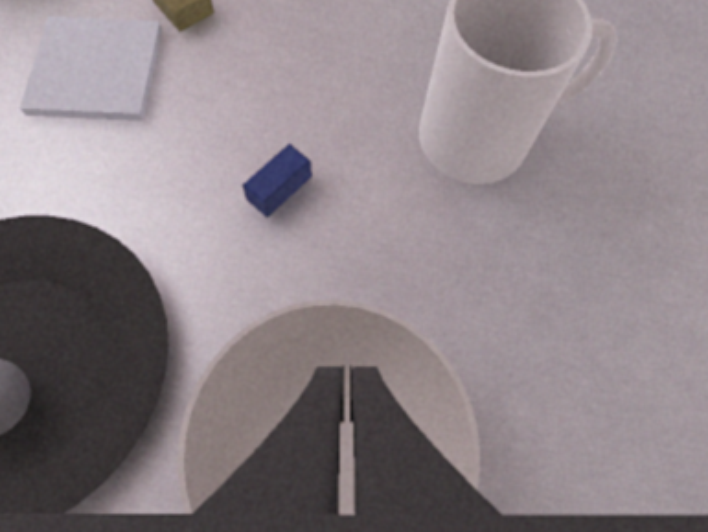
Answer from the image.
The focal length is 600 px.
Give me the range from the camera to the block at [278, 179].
approx. 37.5 centimeters
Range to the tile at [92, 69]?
approx. 41.8 centimeters
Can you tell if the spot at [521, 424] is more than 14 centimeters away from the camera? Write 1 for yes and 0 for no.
1
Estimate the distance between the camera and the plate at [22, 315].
approx. 35.9 centimeters
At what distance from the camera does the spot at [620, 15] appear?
approx. 46.4 centimeters
